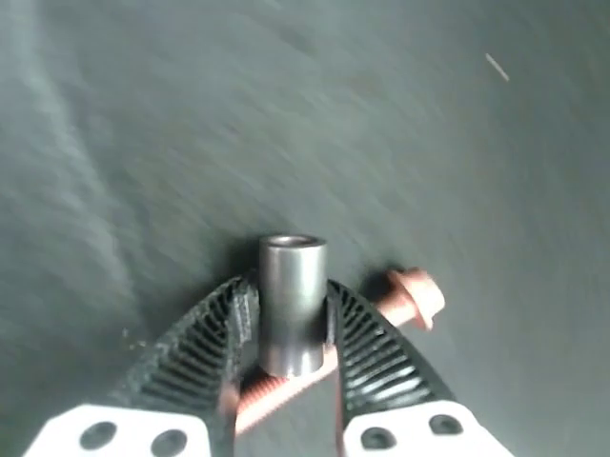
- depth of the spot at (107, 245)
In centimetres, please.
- Around 12.8 cm.
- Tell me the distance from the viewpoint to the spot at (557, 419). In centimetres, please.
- 21.3 cm, roughly.
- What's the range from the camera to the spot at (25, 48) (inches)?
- 4.5 in, roughly.
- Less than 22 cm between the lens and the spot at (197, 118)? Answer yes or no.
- yes
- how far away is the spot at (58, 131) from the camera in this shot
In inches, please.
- Roughly 4.7 in.
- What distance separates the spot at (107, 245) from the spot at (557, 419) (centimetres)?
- roughly 22.1 cm
